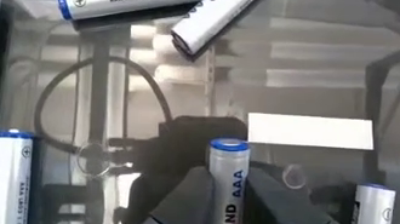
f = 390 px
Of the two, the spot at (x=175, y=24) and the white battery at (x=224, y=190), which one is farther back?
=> the spot at (x=175, y=24)
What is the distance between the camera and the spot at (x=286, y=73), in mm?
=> 127 mm
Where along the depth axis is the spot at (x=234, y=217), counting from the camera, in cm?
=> 10.3 cm
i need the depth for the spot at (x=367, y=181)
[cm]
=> 12.4 cm
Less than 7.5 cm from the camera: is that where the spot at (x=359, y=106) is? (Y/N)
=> N
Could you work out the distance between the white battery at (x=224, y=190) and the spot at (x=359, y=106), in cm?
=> 5.6 cm
